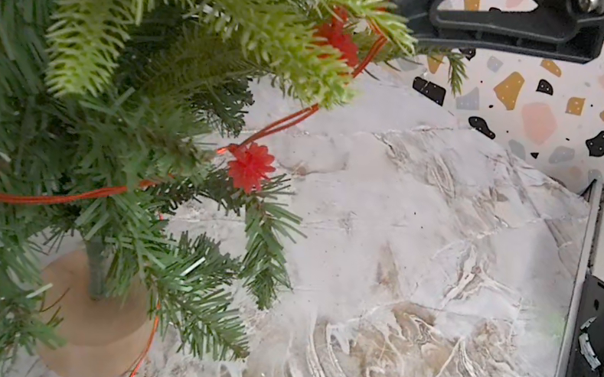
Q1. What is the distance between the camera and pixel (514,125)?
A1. 75.5 cm

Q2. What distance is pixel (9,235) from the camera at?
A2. 23.0 cm

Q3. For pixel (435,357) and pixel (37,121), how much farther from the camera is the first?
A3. 23.8 cm

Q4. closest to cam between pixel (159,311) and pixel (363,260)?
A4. Pixel (159,311)

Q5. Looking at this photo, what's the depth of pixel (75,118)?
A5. 21.6 cm

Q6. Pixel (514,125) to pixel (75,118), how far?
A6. 68.1 cm

